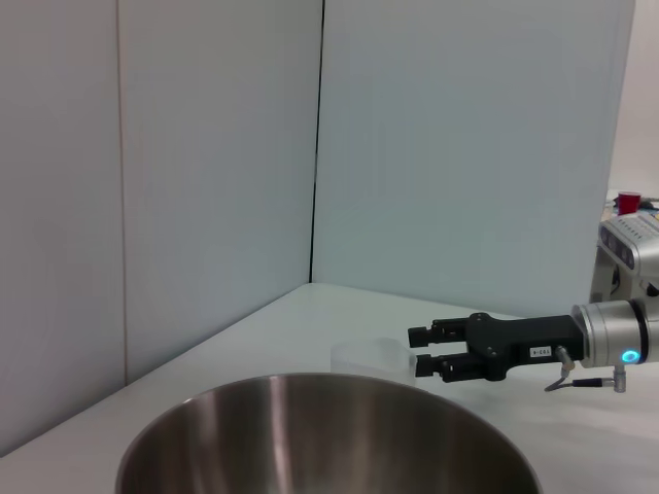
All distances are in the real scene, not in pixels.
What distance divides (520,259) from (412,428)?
0.504m

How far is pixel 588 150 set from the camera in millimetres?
803

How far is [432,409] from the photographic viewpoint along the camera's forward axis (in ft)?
1.353

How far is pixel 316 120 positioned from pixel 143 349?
17.60 inches

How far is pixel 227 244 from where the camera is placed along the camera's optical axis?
75.6 cm

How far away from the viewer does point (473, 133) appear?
852 millimetres

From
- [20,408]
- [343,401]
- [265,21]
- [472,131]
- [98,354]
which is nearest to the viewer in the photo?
[343,401]

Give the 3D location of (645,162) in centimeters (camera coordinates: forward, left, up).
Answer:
(212.5, -108.1, 29.4)

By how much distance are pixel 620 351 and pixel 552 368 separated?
20.2cm

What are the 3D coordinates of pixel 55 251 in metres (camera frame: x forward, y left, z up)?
(0.519, 0.219, -0.002)

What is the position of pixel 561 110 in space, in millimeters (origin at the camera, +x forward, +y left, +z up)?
(804, -304, 177)

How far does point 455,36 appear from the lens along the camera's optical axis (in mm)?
835

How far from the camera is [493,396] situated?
624 mm

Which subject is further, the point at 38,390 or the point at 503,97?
the point at 503,97

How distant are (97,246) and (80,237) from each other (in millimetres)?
22

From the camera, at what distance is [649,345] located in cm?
49.5

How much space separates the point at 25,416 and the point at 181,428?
20.7 centimetres

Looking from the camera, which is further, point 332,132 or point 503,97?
point 332,132

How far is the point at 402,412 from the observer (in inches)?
16.71

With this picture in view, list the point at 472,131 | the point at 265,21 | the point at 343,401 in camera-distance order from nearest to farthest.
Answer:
the point at 343,401
the point at 265,21
the point at 472,131

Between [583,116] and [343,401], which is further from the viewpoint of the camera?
[583,116]

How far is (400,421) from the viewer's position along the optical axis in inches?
16.72

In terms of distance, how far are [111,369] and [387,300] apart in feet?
1.426
